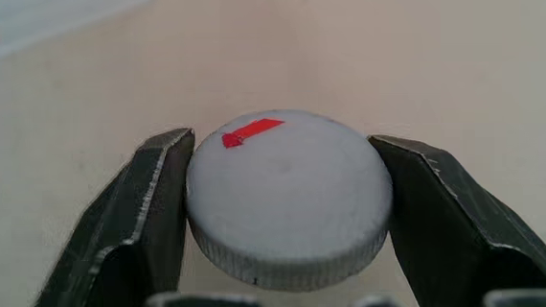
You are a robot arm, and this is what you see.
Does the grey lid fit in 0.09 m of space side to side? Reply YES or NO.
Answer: YES
